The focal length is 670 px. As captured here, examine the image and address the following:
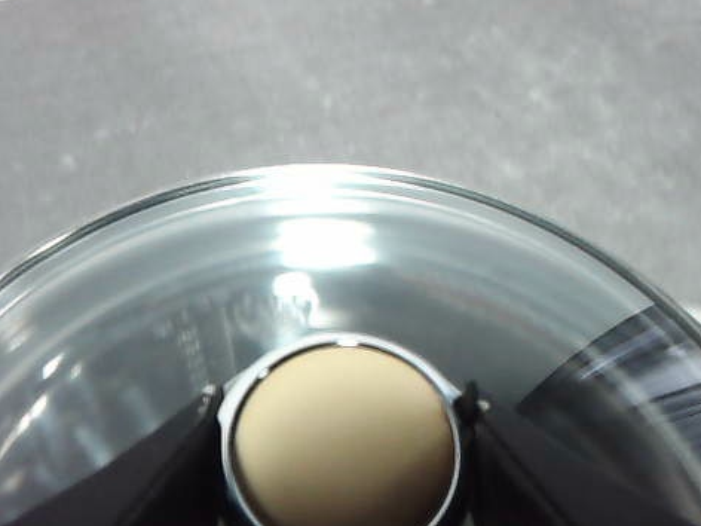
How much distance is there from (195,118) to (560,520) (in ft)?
1.381

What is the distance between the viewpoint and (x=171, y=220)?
193mm

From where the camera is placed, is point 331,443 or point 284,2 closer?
point 331,443

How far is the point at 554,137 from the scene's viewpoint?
18.13 inches

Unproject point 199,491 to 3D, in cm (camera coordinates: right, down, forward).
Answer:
(-2.4, 3.7, 10.8)

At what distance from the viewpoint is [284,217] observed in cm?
19.8

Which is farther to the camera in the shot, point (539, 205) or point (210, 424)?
point (539, 205)

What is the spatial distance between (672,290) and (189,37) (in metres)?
0.384

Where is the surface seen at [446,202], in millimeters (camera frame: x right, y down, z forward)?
(29, -18, 204)

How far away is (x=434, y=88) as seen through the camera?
1.606ft

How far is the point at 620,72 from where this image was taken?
0.507 m

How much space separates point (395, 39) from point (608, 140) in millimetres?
178

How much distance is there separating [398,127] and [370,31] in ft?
0.373

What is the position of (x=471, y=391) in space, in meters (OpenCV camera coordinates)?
(0.023, 0.024, 0.127)

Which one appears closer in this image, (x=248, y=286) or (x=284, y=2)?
(x=248, y=286)

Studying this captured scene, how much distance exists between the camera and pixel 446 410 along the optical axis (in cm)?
12.1

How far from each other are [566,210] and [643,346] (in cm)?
24.8

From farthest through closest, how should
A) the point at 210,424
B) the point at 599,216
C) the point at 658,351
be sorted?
the point at 599,216
the point at 658,351
the point at 210,424

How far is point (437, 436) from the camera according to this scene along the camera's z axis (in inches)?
4.62

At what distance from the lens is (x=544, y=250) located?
0.197 meters

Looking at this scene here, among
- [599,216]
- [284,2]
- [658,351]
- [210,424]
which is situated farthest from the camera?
[284,2]

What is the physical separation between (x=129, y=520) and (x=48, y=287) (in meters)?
0.115

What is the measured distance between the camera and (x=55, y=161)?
17.07 inches
